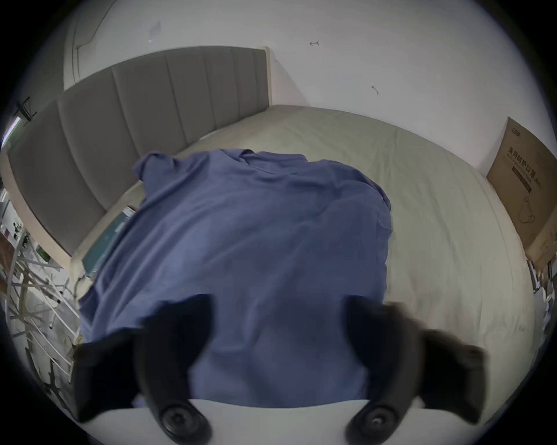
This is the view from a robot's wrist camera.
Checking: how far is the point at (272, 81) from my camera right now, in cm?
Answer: 72.3cm.
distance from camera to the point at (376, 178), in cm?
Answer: 28.2cm.
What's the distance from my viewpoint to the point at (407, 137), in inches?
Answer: 20.0in.
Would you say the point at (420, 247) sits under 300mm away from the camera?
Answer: Yes.
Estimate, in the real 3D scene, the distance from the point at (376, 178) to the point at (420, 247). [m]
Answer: 0.162m.
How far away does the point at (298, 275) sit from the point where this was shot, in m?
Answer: 0.160m.
